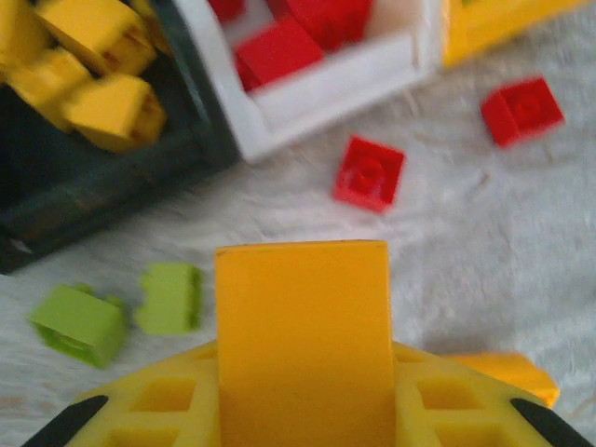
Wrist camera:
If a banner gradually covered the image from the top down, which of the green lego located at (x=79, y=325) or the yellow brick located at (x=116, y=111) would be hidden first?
the yellow brick
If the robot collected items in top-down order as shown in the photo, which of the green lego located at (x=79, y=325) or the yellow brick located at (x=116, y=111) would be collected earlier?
the yellow brick
